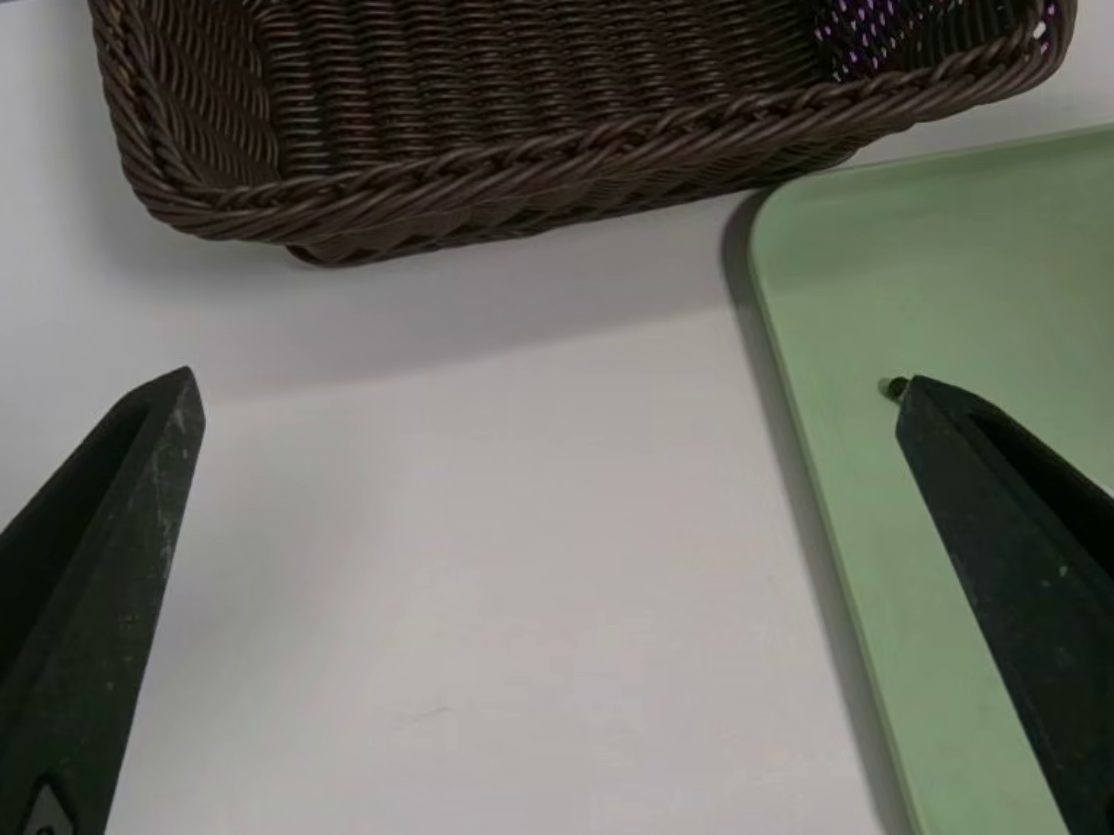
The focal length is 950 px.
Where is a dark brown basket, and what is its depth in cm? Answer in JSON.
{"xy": [418, 73], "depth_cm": 39.1}
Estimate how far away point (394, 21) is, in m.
0.401
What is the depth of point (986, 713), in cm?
31.3
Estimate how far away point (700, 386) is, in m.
0.355
